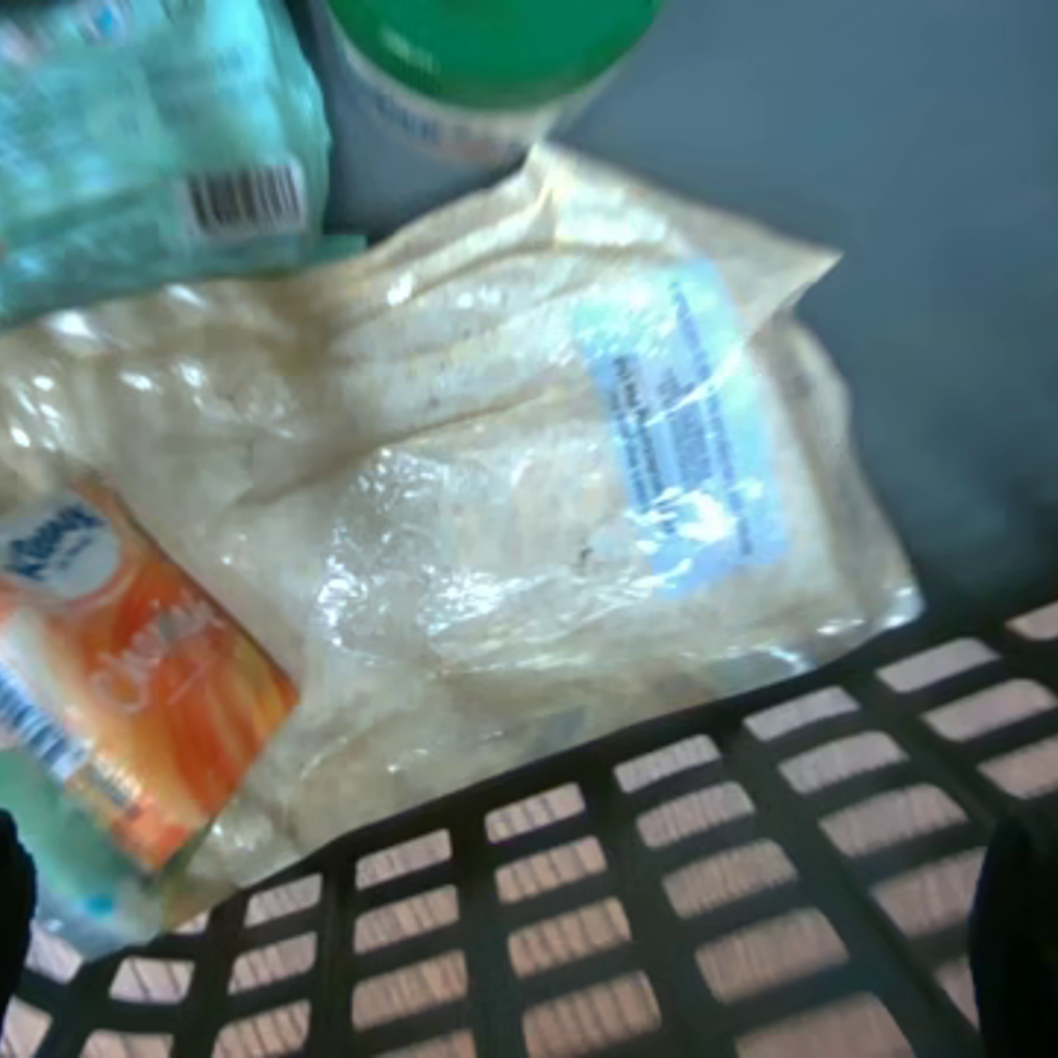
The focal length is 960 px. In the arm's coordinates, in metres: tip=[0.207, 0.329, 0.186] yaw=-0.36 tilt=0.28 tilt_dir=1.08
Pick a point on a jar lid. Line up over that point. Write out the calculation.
Jar lid: at (483, 54)
Spot straight below the gripper: (418, 567)
Error right in the picture: about 0.009 m
Error up in the picture: about 0.101 m
Picture right, in the arm's axes = (cos(yaw), sin(yaw)) = (cos(-0.36), sin(-0.36)) = (0.936, -0.352)
Picture up, in the arm's axes = (-sin(yaw), cos(yaw)) = (0.352, 0.936)
Move = error right * picture right + error up * picture up = 0.009 * (0.936, -0.352) + 0.101 * (0.352, 0.936) = (0.044, 0.091) m
New position = tip + move = (0.207, 0.329) + (0.044, 0.091) = (0.251, 0.420) m
Length of the move = sqrt(0.044^2 + 0.091^2) = 0.101 m
Lined up to begin with (within 0.02 m)? 0.101 >= 0.02, so no
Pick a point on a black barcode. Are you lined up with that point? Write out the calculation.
Black barcode: at (248, 204)
Spot straight below the gripper: (418, 567)
Error right in the picture: about -0.040 m
Error up in the picture: about 0.083 m
Picture right, in the arm's axes = (cos(yaw), sin(yaw)) = (cos(-0.36), sin(-0.36)) = (0.936, -0.352)
Picture up, in the arm's axes = (-sin(yaw), cos(yaw)) = (0.352, 0.936)
Move = error right * picture right + error up * picture up = -0.040 * (0.936, -0.352) + 0.083 * (0.352, 0.936) = (-0.008, 0.092) m
New position = tip + move = (0.207, 0.329) + (-0.008, 0.092) = (0.199, 0.421) m
Length of the move = sqrt((-0.008)^2 + 0.092^2) = 0.092 m
Lined up (within 0.02 m)? 0.092 >= 0.02, so no
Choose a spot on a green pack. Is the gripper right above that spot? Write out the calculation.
Green pack: at (24, 163)
Spot straight below the gripper: (418, 567)
Error right in the picture: about -0.088 m
Error up in the picture: about 0.091 m
Picture right, in the arm's axes = (cos(yaw), sin(yaw)) = (cos(-0.36), sin(-0.36)) = (0.936, -0.352)
Picture up, in the arm's axes = (-sin(yaw), cos(yaw)) = (0.352, 0.936)
Move = error right * picture right + error up * picture up = -0.088 * (0.936, -0.352) + 0.091 * (0.352, 0.936) = (-0.050, 0.116) m
New position = tip + move = (0.207, 0.329) + (-0.050, 0.116) = (0.157, 0.445) m
Length of the move = sqrt((-0.050)^2 + 0.116^2) = 0.126 m
Lined up (within 0.02 m)? 0.126 >= 0.02, so no
